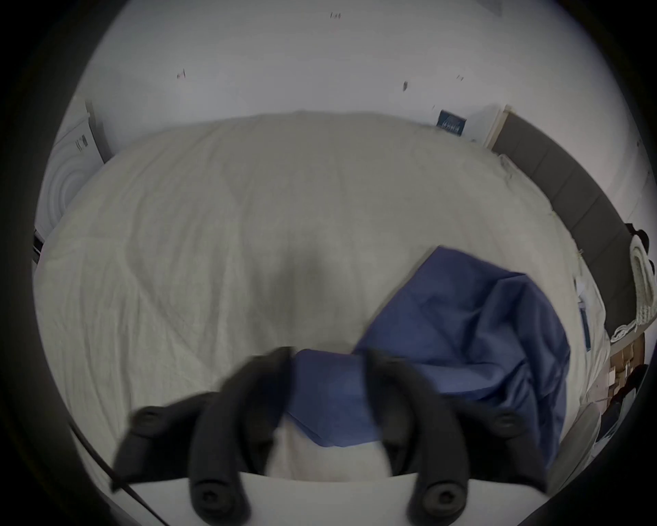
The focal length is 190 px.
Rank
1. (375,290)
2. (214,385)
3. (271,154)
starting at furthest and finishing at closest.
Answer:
(271,154) > (375,290) > (214,385)

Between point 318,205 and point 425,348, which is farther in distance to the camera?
point 318,205

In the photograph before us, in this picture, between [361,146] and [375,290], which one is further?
[361,146]

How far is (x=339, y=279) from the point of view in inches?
8.05

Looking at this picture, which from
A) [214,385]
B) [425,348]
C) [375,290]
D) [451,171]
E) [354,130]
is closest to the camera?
[214,385]

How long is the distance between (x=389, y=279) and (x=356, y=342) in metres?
0.081

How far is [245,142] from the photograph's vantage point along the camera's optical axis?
0.390 meters

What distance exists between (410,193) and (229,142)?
45.0 centimetres

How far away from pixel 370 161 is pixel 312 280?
29.7 cm

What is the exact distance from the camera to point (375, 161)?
364 mm

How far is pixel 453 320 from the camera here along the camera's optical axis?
18.3 cm

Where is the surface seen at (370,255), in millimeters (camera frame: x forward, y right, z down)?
(225, 48, -9)

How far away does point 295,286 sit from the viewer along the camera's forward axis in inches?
7.67

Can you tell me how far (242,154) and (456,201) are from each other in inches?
17.79

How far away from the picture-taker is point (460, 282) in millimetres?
204

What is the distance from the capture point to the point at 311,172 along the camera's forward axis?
1.029 feet

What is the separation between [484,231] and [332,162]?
318 mm

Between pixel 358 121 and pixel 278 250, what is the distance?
0.604 m

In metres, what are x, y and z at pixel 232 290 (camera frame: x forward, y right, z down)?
(0.184, -0.100, 0.027)

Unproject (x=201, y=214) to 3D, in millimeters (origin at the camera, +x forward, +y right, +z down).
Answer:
(237, -185, -71)

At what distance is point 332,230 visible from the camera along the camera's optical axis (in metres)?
0.240

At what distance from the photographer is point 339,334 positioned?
0.174 metres

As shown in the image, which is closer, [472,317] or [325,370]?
[325,370]
